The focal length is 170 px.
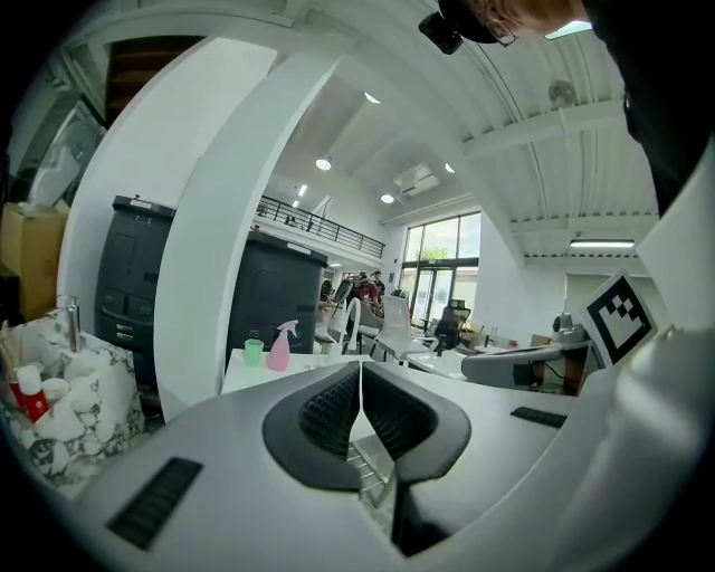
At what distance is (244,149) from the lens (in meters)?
0.400

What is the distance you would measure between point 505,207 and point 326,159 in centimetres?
532.1

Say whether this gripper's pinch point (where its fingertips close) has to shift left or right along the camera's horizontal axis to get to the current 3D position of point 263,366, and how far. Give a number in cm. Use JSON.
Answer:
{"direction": "left", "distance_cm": 38.8}

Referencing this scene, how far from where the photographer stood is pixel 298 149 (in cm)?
496.9

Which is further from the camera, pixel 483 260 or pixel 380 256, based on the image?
pixel 380 256

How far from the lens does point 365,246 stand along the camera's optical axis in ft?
24.305

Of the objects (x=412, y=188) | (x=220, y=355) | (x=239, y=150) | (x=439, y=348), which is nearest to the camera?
(x=239, y=150)

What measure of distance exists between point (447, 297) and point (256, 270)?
19.213 feet

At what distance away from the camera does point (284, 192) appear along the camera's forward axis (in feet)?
17.993

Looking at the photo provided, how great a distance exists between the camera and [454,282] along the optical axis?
5.278 metres

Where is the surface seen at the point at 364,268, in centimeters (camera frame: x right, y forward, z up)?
(29.8, 758.9, 66.8)

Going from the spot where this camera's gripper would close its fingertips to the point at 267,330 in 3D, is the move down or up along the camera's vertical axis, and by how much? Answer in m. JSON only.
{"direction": "down", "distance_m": 0.181}

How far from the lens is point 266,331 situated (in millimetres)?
767

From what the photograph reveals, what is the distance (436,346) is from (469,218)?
18.535 ft

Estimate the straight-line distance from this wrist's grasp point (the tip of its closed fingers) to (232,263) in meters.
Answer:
0.535

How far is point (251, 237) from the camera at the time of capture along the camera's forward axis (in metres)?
0.671

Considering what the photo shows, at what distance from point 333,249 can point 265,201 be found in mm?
3061

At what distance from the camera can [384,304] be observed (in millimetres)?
1776

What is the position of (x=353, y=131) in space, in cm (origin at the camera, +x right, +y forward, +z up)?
(-13.9, 410.9, 463.6)

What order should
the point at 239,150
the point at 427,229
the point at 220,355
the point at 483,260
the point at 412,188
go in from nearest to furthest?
the point at 239,150, the point at 220,355, the point at 483,260, the point at 412,188, the point at 427,229

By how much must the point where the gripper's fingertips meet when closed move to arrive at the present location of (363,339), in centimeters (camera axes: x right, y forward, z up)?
(7.5, 238.7, -79.6)

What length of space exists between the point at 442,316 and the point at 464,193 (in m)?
4.435

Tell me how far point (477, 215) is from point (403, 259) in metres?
3.407

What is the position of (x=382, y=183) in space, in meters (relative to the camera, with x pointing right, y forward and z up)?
(0.983, 6.186, 4.016)

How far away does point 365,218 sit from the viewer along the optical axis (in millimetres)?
7144

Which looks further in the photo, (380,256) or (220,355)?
(380,256)

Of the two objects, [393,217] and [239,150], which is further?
[393,217]
